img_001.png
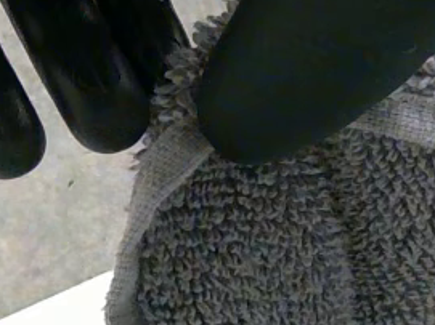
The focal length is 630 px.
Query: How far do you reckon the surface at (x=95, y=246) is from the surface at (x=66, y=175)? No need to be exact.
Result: Roughly 8 cm
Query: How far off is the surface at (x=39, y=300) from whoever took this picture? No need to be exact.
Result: Roughly 63 cm
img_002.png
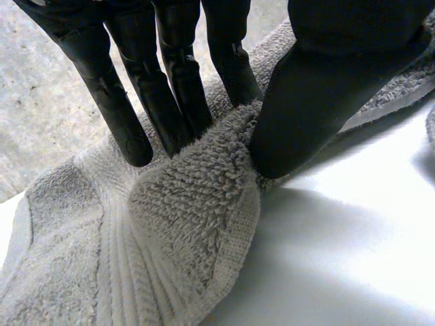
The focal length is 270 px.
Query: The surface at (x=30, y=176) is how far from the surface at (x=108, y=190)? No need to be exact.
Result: Roughly 44 cm
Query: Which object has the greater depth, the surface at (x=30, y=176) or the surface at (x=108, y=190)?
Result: The surface at (x=30, y=176)
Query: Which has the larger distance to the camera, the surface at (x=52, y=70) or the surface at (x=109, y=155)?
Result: The surface at (x=52, y=70)
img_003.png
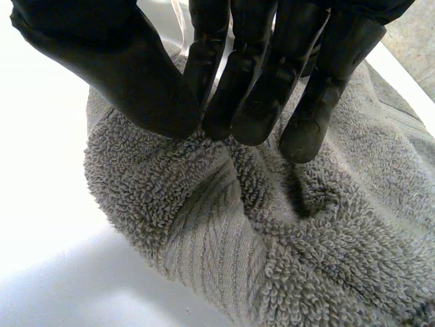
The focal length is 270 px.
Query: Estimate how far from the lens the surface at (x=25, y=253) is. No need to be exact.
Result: Roughly 24 cm
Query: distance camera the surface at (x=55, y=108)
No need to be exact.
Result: Roughly 30 cm
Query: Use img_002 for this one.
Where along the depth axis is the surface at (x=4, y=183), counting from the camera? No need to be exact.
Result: Roughly 49 cm
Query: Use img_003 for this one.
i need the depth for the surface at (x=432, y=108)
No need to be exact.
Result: Roughly 59 cm
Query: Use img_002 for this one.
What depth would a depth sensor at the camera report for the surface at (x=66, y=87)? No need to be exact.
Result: Roughly 56 cm
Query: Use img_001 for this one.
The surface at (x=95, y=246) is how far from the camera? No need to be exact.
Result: Roughly 64 cm
